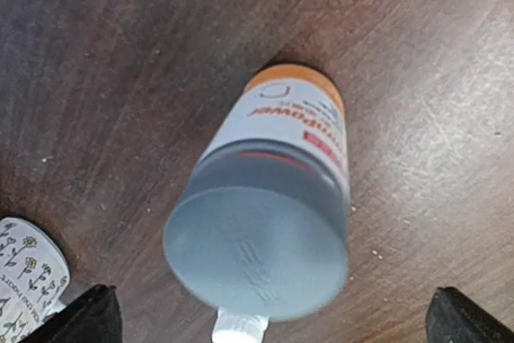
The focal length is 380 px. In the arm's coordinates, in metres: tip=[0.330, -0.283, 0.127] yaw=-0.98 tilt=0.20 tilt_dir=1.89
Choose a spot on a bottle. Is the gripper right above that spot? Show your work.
Bottle: pixel (254, 236)
Spot straight below the gripper: (280, 293)
Gap right in the picture ≈ -0.007 m
Gap up in the picture ≈ 0.022 m
Picture right, in the arm's axes = (cos(yaw), sin(yaw)) = (cos(-0.98), sin(-0.98)) = (0.557, -0.830)
Picture up, in the arm's axes = (-sin(yaw), cos(yaw)) = (0.830, 0.557)
Move = gap right * picture right + gap up * picture up = -0.007 * (0.557, -0.830) + 0.022 * (0.830, 0.557) = (0.014, 0.018) m
Target = tip + move = (0.330, -0.283) + (0.014, 0.018) = (0.344, -0.265) m
Length of the move = sqrt(0.014^2 + 0.018^2) = 0.023 m
Lined up (within 0.02 m)? 0.023 >= 0.02, so no
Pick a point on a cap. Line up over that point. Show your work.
Cap: pixel (239, 332)
Spot straight below the gripper: (280, 293)
Gap right in the picture ≈ -0.034 m
Gap up in the picture ≈ -0.103 m
Picture right, in the arm's axes = (cos(yaw), sin(yaw)) = (cos(-0.98), sin(-0.98)) = (0.557, -0.830)
Picture up, in the arm's axes = (-sin(yaw), cos(yaw)) = (0.830, 0.557)
Move = gap right * picture right + gap up * picture up = -0.034 * (0.557, -0.830) + (-0.103) * (0.830, 0.557) = (-0.104, -0.029) m
Target = tip + move = (0.330, -0.283) + (-0.104, -0.029) = (0.226, -0.312) m
Length of the move = sqrt((-0.104)^2 + (-0.029)^2) = 0.108 m
Lined up before the move (within 0.02 m)? 0.108 >= 0.02, so no
